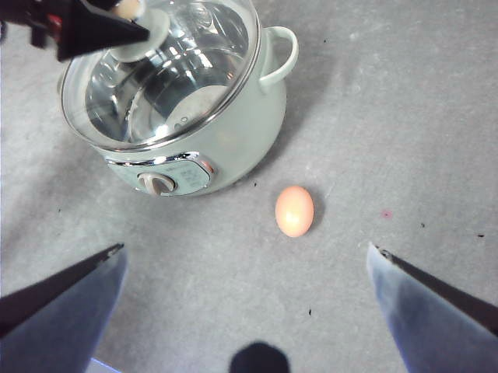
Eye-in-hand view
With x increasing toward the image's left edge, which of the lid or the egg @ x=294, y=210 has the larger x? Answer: The lid.
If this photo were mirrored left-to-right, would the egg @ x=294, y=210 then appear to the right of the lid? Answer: No.
